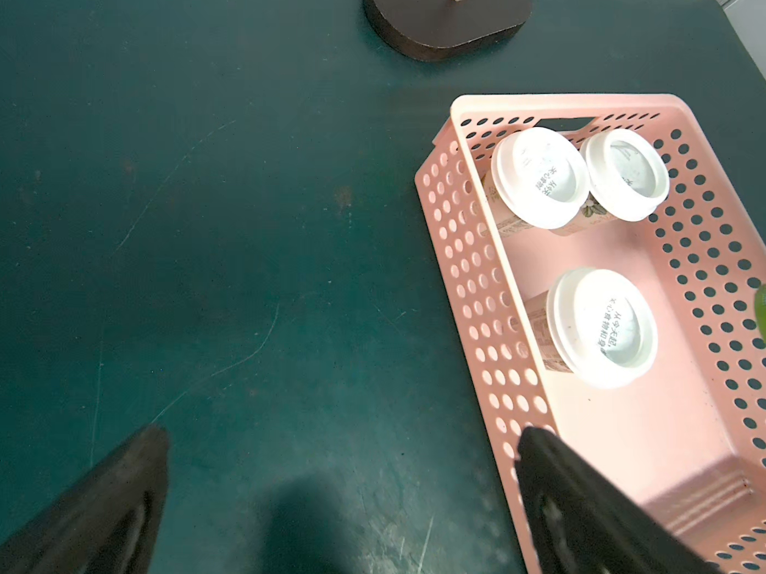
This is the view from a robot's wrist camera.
1. If the white-lidded yogurt cup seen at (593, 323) were pushed directly toward the centre of the photo, which way would it move in the image, left or right?
left
2. Would the centre of the photo get closer to the white-lidded yogurt cup if the white-lidded yogurt cup were nudged slightly leftward?
yes
3. If the gripper visits the yogurt lid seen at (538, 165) and then comes home, is the outward part of the trip rightward as seen from the wrist camera?
yes
